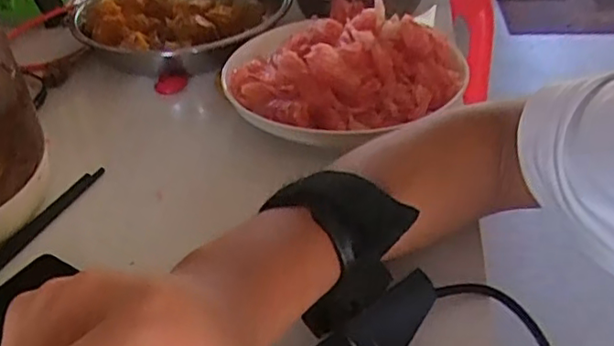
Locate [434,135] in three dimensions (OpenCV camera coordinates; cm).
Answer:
(6.5, -1.9, 33.4)

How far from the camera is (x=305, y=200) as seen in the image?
0.260 metres

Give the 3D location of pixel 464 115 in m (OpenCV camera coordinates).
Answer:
(0.083, -0.030, 0.343)

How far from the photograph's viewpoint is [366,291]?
27.1 centimetres

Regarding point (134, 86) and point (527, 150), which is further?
point (134, 86)

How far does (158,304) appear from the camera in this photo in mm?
141

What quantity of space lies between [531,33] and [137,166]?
1638 millimetres

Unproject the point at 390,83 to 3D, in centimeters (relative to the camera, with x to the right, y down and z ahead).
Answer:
(5.5, -6.1, 43.2)

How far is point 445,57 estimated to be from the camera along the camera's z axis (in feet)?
1.499

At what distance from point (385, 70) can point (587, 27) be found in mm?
1897

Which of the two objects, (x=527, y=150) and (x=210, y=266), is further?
(x=527, y=150)

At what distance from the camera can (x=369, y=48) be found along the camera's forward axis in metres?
0.435

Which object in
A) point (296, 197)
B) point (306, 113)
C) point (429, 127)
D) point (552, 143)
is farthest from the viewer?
point (306, 113)

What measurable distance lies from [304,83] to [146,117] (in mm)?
186

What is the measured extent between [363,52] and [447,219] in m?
0.158

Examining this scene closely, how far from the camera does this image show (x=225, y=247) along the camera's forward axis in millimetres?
233

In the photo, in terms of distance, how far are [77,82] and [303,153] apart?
23.2 centimetres

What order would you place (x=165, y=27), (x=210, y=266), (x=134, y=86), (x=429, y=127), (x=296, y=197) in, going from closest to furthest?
1. (x=210, y=266)
2. (x=296, y=197)
3. (x=429, y=127)
4. (x=134, y=86)
5. (x=165, y=27)

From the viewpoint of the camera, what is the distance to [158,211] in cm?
57.2

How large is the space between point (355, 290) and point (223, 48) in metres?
0.303

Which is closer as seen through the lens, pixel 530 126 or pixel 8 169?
pixel 530 126

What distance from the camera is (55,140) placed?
0.527m

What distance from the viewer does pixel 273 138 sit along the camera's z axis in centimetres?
42.8
